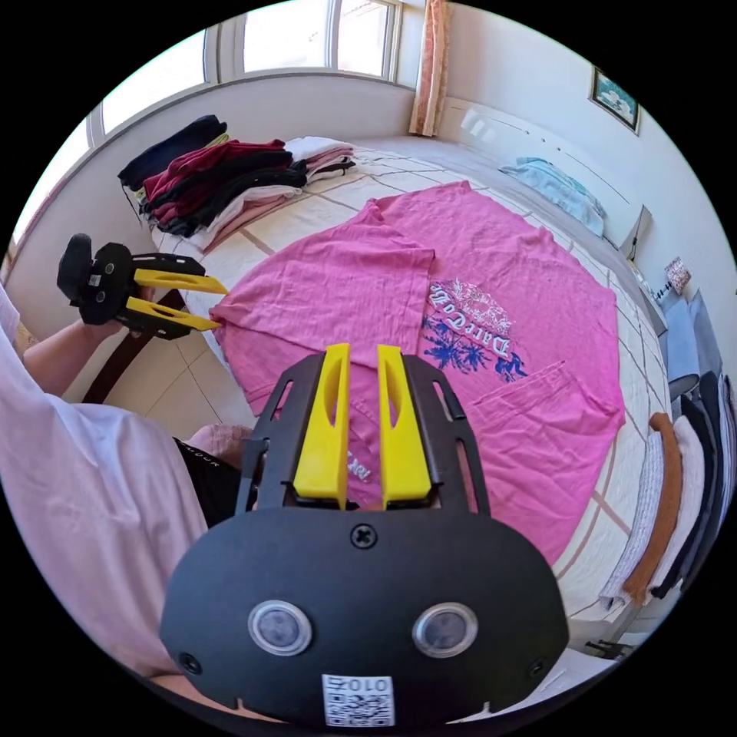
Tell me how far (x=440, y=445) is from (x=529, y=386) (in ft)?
0.622

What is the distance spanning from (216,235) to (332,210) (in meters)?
0.217

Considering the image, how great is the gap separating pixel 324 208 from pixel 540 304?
1.339 ft

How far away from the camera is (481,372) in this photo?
201 mm

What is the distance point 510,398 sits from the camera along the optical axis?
0.188 metres

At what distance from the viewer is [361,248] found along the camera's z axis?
0.258 m

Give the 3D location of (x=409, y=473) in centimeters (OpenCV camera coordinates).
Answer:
(1.3, 3.1, 6.5)

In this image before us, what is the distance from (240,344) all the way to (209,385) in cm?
76.8

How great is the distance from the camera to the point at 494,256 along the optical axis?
28.7cm

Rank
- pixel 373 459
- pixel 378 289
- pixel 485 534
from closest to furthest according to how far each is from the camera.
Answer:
pixel 485 534 < pixel 373 459 < pixel 378 289

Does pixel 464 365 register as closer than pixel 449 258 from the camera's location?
Yes

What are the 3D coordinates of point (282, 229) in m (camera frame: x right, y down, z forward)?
(-0.143, -0.242, 0.292)

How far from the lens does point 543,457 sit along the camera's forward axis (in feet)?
0.536

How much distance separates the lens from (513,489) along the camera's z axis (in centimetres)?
15.5

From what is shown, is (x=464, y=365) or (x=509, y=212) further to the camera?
(x=509, y=212)

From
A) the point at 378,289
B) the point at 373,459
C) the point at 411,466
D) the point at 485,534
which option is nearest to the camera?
the point at 485,534

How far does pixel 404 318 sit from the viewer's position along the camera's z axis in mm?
220

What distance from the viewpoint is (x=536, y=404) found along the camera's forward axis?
185 mm

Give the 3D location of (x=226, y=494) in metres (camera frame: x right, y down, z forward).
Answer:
(-0.167, 0.137, 0.196)

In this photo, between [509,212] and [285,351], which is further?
[509,212]

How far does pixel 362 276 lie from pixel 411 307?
70mm

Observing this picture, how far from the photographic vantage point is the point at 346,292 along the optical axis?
0.755ft

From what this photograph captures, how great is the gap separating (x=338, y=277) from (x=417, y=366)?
185mm
